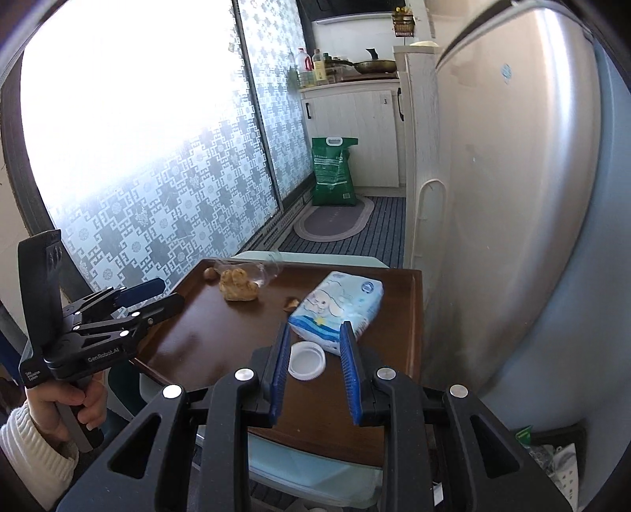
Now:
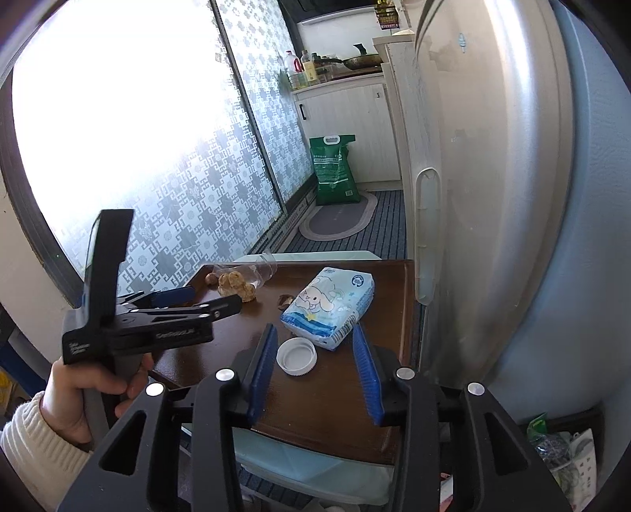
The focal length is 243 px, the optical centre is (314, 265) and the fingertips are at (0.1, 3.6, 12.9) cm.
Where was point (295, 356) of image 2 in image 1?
[303, 361]
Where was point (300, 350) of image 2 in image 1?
[308, 354]
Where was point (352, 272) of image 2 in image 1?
[362, 278]
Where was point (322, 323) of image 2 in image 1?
[332, 328]
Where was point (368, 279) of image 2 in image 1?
[378, 286]
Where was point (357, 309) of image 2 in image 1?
[368, 316]
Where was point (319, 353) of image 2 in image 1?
[328, 358]
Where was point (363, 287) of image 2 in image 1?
[373, 294]
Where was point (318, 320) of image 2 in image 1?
[327, 324]
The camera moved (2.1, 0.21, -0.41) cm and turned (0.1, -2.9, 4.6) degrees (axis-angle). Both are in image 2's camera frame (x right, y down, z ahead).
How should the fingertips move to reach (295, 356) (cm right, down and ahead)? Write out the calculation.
Same point in image 1: (303, 361)
Lens distortion: small
With the camera's turn undone = (303, 361) rotated by (-0.1, 2.9, -4.6) degrees = (323, 362)
Parallax in x = 323 - 295 = 28 px
Pixels from centre = 323 - 314 = 9 px
Depth = (focal length * move right - pixels from centre * move ahead) / parallax = (243 * 2.1 - 9 * (-0.41)) / 28 = (510.3 - (-3.69)) / 28 = 513.99 / 28 = 18.4 cm
Right of the camera: about -1.5 cm
Down from the camera: about 7.3 cm
Offset = (right, down, depth) - fingertips = (-1.5, 7.3, 18.4) - (0.1, 3.6, 12.9) = (-1.6, 3.7, 5.5) cm
Between the fingers? no
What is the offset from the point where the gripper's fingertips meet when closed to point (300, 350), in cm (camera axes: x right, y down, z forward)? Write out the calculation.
Same point in image 1: (308, 354)
Lens distortion: small
With the camera's turn undone = (308, 354) rotated by (-0.1, 2.9, -4.6) degrees = (327, 354)
Parallax in x = 327 - 300 = 27 px
Pixels from centre = 327 - 314 = 13 px
Depth = (focal length * move right - pixels from centre * move ahead) / parallax = (243 * 2.1 - 13 * (-0.41)) / 27 = (510.3 - (-5.33)) / 27 = 515.63 / 27 = 19.1 cm
Right of the camera: about -1.2 cm
Down from the camera: about 7.0 cm
Offset = (right, down, depth) - fingertips = (-1.2, 7.0, 19.1) - (0.1, 3.6, 12.9) = (-1.3, 3.4, 6.2) cm
Between the fingers? no
